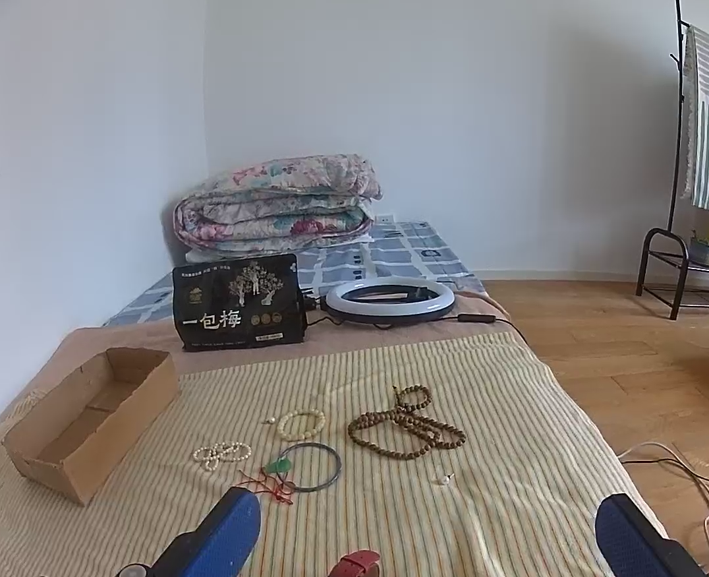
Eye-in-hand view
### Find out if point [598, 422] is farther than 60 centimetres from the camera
Yes

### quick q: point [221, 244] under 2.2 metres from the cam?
Yes

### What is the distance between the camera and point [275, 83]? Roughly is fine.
Roughly 169 centimetres.

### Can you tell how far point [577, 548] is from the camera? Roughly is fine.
Approximately 25 centimetres.

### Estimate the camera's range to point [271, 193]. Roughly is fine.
Point [271, 193] sits about 137 centimetres away.

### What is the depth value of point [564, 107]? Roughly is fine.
The camera is 168 centimetres from point [564, 107].

